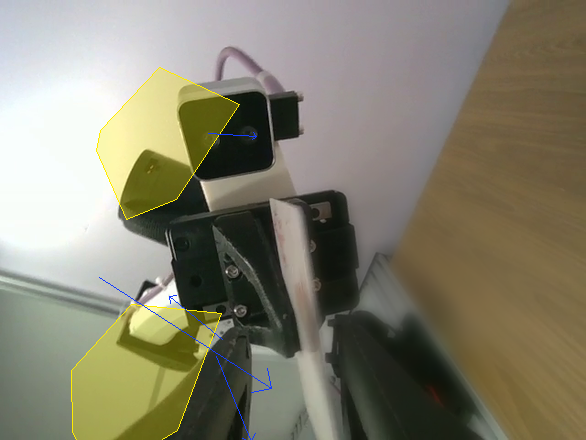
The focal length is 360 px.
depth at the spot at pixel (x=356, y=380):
0.085 m
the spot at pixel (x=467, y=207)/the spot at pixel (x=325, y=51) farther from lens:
The spot at pixel (x=325, y=51)
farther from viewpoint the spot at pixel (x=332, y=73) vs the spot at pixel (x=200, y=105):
The spot at pixel (x=332, y=73)
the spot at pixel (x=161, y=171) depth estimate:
0.248 m
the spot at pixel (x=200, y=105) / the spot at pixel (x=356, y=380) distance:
0.129 m
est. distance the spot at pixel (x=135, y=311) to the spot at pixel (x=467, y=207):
0.492 m
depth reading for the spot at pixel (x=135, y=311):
0.464 m
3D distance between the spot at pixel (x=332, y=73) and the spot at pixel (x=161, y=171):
0.497 m
